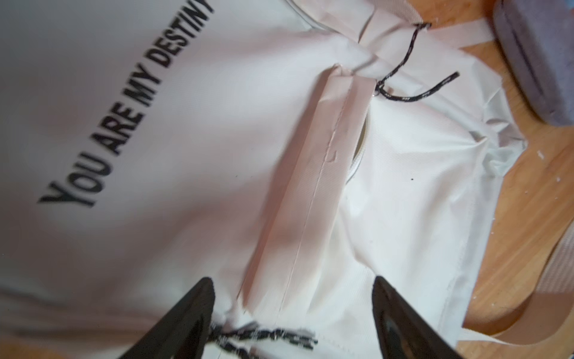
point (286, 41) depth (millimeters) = 173
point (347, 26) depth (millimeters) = 191
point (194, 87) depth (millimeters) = 151
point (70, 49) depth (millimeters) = 139
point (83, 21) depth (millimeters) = 143
